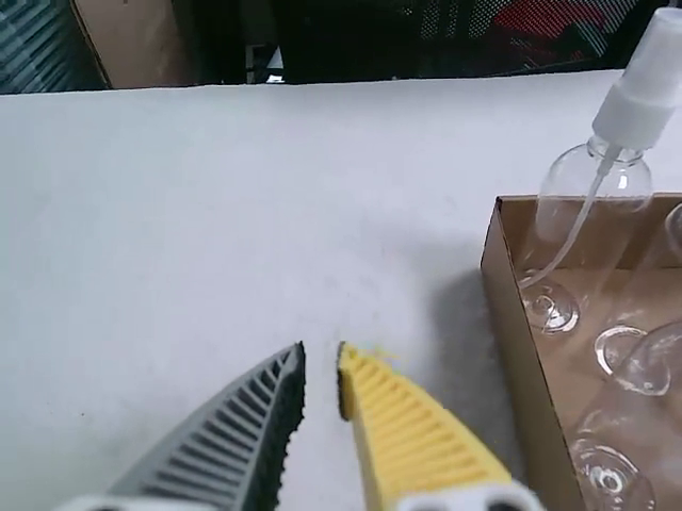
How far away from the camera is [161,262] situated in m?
0.298

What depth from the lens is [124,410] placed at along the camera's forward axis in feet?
0.760

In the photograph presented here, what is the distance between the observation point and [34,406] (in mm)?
235

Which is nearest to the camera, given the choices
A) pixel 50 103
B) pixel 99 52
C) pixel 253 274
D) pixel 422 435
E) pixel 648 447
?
pixel 422 435

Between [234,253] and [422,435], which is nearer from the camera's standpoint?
[422,435]

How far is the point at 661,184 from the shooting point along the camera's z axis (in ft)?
1.074

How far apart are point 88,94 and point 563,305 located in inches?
17.22

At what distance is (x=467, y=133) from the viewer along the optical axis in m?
0.379

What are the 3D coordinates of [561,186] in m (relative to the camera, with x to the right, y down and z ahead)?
(0.092, -0.030, 0.201)

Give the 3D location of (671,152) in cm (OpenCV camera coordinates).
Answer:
(24.0, -7.7, 35.0)

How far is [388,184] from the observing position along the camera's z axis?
34.1 centimetres

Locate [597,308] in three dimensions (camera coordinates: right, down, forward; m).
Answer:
(0.139, 0.027, 0.262)

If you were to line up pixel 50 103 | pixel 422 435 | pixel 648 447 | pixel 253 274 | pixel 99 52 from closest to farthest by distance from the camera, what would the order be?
pixel 422 435, pixel 648 447, pixel 253 274, pixel 50 103, pixel 99 52

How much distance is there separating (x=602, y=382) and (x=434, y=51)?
0.475m

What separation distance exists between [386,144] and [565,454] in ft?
0.872

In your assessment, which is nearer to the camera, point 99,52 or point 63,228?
point 63,228

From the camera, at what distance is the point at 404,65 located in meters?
0.609

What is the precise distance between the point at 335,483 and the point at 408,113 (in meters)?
0.300

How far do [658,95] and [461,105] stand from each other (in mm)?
258

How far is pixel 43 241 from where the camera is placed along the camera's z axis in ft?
1.030

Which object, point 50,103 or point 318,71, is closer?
point 50,103

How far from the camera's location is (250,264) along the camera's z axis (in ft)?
0.963

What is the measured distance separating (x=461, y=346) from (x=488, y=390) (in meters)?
0.026
